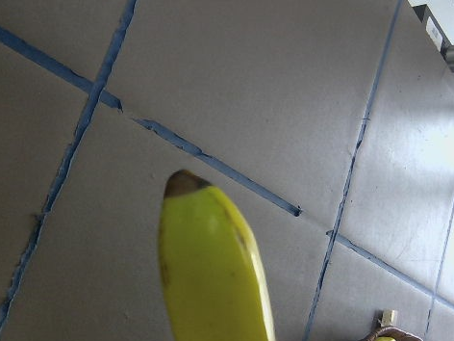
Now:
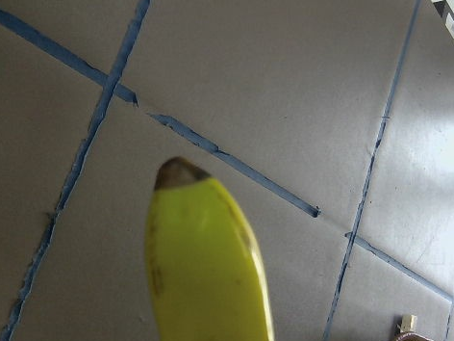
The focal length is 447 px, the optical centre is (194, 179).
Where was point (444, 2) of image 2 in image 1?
[425, 6]
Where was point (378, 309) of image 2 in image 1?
[359, 304]
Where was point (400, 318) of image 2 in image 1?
[381, 313]
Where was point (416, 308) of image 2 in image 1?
[396, 303]
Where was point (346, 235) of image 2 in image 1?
[327, 233]
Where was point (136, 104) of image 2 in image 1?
[120, 110]
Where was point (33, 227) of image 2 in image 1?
[21, 229]
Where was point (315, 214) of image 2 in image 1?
[296, 213]
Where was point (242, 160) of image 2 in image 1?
[225, 162]
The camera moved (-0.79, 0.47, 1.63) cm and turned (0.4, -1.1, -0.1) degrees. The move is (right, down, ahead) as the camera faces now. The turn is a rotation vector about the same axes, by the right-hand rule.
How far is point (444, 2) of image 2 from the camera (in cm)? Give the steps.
Same point in image 1: (425, 6)
Lens distortion: small
Without the rotation = (425, 6) rotated by (-0.4, 1.1, 0.1) degrees = (436, 8)
Disparity in x = 436 − 444 = -8 px, too small to triangulate
Depth ≈ 82.6 cm
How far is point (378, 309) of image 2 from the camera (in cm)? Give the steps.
Same point in image 1: (359, 304)
Lens distortion: small
Without the rotation = (359, 304) rotated by (-0.4, 1.1, 0.1) degrees = (369, 309)
Disparity in x = 369 − 378 = -9 px, too small to triangulate
Depth ≈ 64.7 cm
